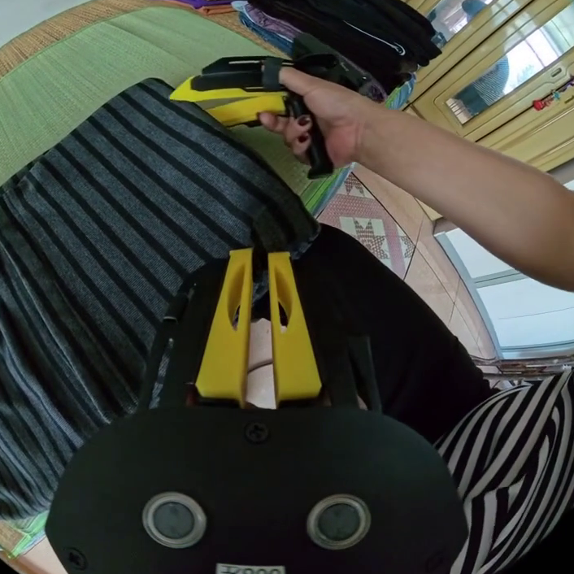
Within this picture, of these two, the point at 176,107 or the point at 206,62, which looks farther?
the point at 206,62

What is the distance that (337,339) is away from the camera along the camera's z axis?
81mm

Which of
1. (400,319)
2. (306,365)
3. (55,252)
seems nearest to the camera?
(306,365)

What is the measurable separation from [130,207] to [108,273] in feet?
0.21

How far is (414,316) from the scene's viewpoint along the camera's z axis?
9.14 inches

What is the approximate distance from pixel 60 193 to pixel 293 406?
26.3cm

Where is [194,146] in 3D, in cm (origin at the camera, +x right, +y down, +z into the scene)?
(-8.8, -13.6, 18.4)

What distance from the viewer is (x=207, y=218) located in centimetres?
19.3

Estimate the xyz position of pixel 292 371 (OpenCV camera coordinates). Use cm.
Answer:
(0.2, 2.7, 7.1)

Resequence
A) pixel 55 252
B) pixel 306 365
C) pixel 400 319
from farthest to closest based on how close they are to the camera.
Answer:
pixel 400 319 → pixel 55 252 → pixel 306 365

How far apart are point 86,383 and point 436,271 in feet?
5.38

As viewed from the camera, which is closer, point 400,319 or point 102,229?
point 102,229

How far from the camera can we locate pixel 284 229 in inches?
7.92

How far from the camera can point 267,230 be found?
20.0cm

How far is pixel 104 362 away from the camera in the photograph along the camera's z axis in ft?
0.47

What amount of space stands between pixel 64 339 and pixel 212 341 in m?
0.17

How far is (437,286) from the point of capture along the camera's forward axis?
1307 millimetres

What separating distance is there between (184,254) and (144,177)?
3.58 inches

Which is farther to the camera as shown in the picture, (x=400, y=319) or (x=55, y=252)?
(x=400, y=319)

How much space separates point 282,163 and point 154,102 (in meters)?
0.17

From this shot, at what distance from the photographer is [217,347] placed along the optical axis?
7.4cm

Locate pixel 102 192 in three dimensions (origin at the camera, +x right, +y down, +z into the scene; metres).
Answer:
(-0.174, -0.087, 0.159)

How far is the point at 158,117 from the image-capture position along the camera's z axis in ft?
0.57
